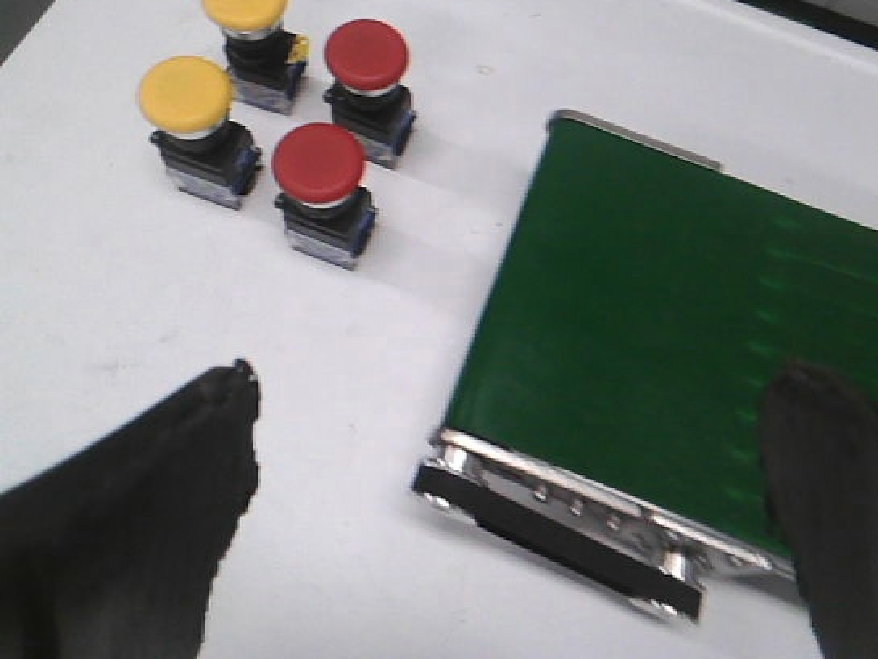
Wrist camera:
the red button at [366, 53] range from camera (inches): 14
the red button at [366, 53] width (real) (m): 0.04
